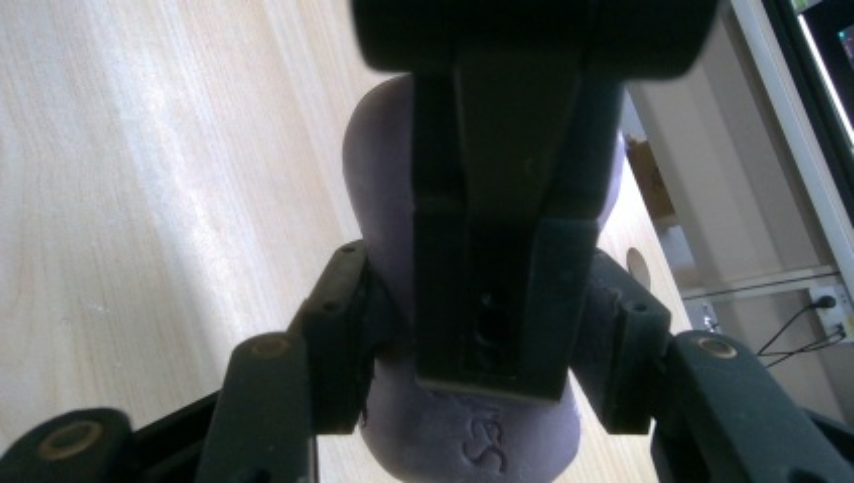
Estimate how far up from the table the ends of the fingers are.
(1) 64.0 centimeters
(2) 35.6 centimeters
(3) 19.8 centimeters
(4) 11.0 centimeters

(4) 11.0 centimeters

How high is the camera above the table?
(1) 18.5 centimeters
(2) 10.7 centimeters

(1) 18.5 centimeters

